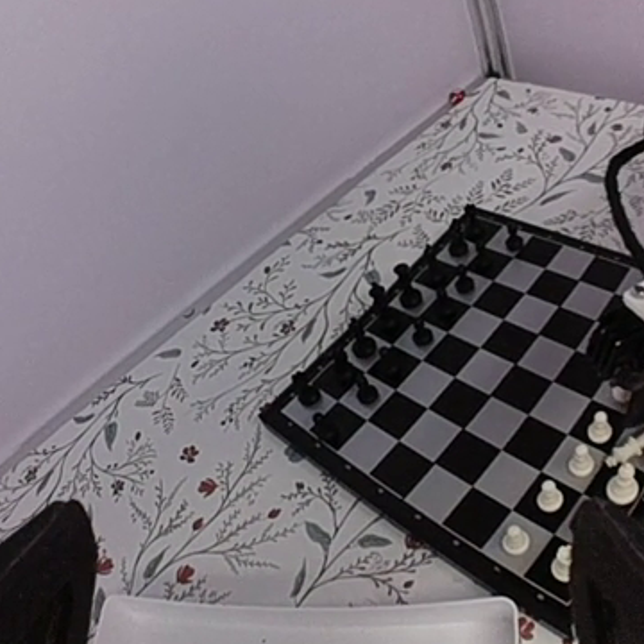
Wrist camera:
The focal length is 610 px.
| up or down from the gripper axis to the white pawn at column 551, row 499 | down |
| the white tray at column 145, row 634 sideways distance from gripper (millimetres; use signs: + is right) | -128 |
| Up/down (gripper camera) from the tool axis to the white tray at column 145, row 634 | down |
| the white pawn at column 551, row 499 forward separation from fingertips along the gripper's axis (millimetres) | 164 |
